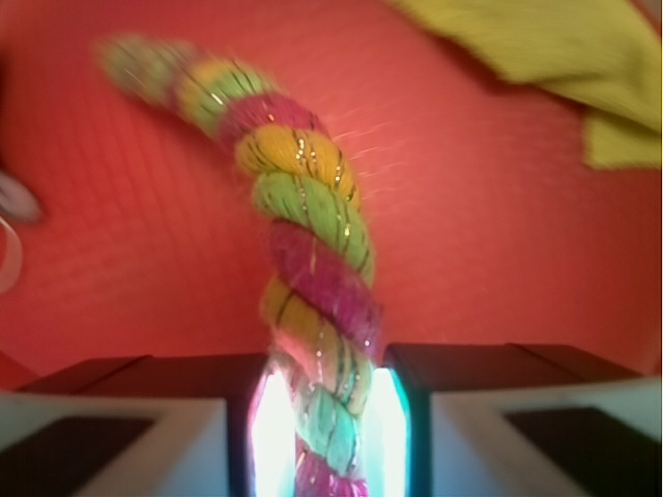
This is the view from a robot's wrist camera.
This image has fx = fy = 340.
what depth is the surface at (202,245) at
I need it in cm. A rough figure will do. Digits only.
14
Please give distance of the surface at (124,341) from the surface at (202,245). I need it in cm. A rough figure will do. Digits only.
6
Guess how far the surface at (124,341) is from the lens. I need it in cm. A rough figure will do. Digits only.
15
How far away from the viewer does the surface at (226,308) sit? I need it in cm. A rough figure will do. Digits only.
15
